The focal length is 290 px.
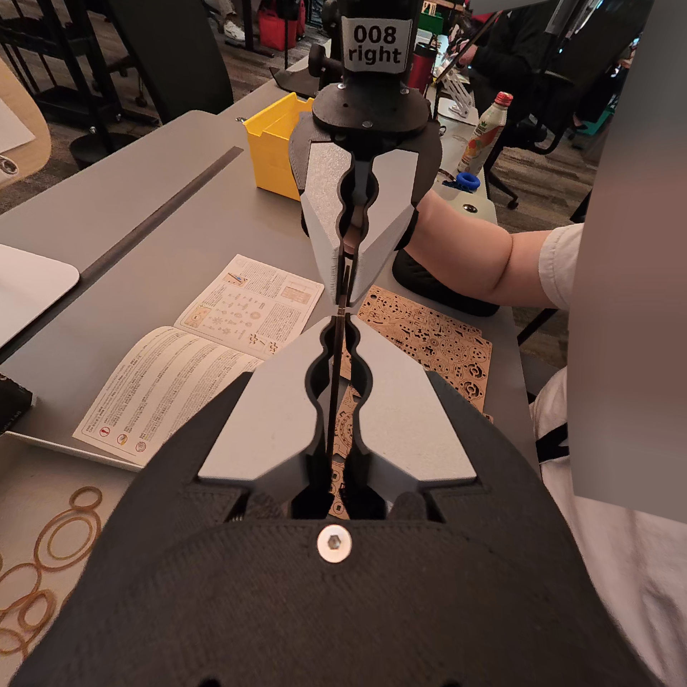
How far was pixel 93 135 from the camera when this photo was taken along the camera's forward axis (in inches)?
66.24

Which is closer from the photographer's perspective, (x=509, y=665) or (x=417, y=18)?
(x=509, y=665)

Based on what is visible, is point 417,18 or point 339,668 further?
point 417,18

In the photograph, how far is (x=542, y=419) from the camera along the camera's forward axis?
1.162 feet

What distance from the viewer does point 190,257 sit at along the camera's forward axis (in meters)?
0.415

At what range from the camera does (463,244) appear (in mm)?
368

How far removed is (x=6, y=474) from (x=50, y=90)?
8.998 ft

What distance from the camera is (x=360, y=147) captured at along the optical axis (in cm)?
18.0

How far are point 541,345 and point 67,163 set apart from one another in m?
2.768

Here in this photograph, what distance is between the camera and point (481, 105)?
1602mm

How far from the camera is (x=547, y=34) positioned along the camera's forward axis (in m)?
1.312

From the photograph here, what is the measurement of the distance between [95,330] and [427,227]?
401 mm

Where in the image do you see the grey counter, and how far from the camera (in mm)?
(153,205), 465 mm

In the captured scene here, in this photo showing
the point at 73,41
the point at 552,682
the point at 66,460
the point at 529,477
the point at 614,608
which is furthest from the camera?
the point at 73,41

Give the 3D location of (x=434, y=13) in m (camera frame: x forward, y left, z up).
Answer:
(2.036, -0.643, 2.329)

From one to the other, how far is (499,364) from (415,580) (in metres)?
0.419

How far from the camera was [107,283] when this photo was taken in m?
0.363

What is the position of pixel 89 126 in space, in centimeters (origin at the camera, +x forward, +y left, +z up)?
(181.4, 159.8, 136.4)

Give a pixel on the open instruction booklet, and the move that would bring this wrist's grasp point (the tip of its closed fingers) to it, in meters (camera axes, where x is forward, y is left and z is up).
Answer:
(193, 357), offset (0.150, 0.158, -0.029)

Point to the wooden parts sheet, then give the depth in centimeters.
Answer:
(438,341), 40.7 centimeters
